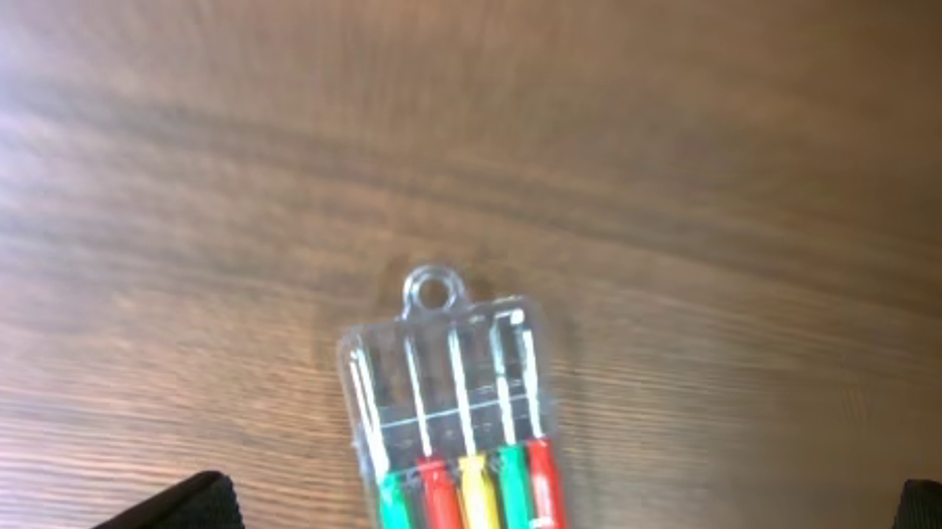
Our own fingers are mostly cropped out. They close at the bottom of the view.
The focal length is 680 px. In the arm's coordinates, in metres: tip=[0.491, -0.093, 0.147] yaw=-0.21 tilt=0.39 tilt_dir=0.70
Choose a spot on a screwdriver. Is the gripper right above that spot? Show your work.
Screwdriver: pixel (476, 484)
Spot straight below the gripper: (464, 302)
Offset right in the image ≈ 0.004 m
Offset up in the image ≈ -0.071 m
Image right, in the arm's axes = (cos(yaw), sin(yaw)) = (cos(-0.21), sin(-0.21)) = (0.978, -0.208)
Image up, in the arm's axes = (-sin(yaw), cos(yaw)) = (0.208, 0.978)
Move = offset right · image right + offset up · image up = 0.004 · (0.978, -0.208) + (-0.071) · (0.208, 0.978) = (-0.011, -0.070) m
Goal = tip + move = (0.491, -0.093) + (-0.011, -0.070) = (0.480, -0.163) m
Distance to move = √((-0.011)² + (-0.070)²) = 0.071 m
Lined up (within 0.02 m)? 0.071 ≥ 0.02, so no
